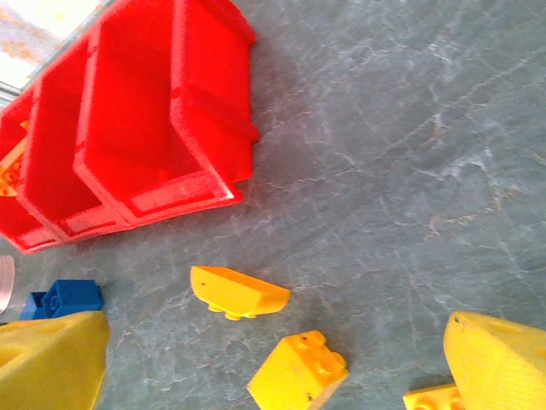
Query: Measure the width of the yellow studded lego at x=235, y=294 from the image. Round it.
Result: I'd put it at 1 inch.
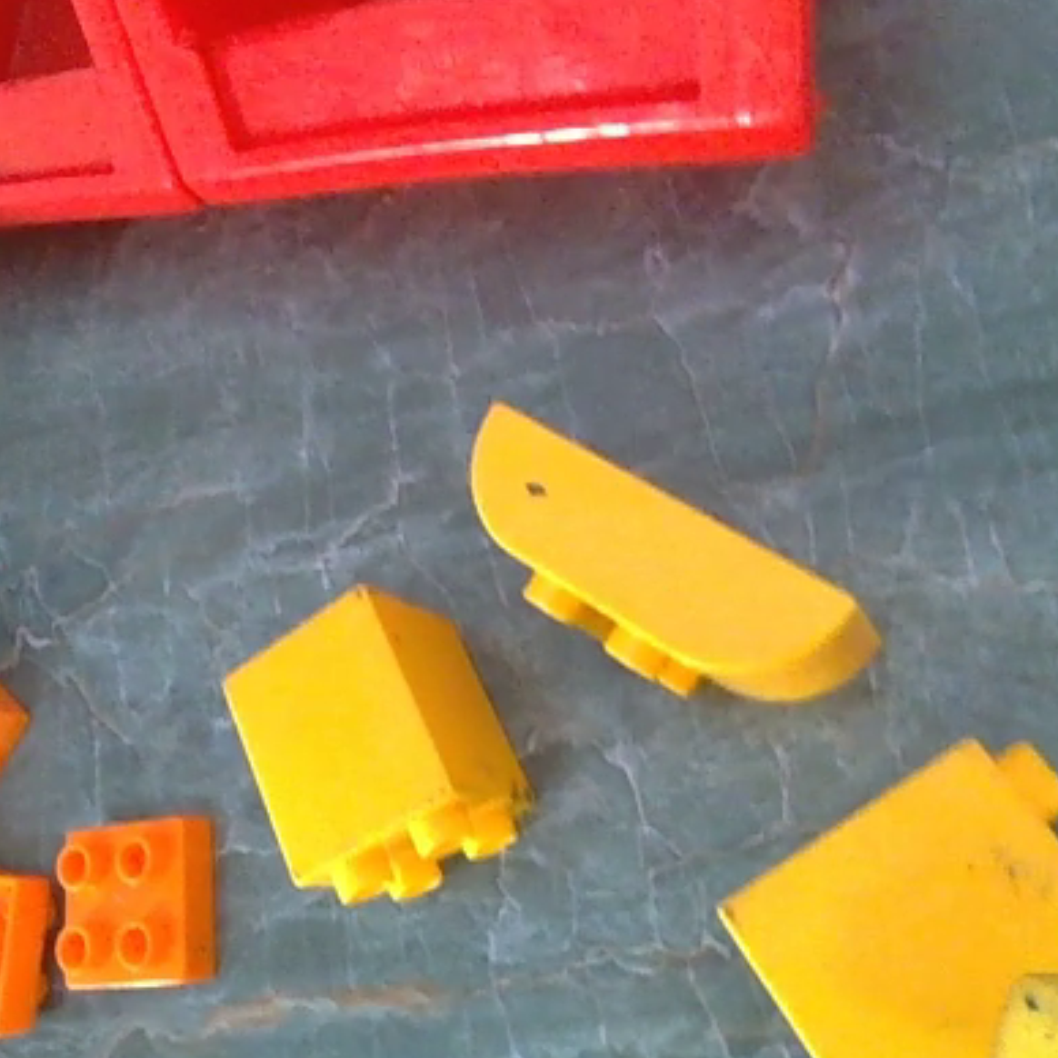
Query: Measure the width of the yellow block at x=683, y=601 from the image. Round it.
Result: I'd put it at 1 inch.
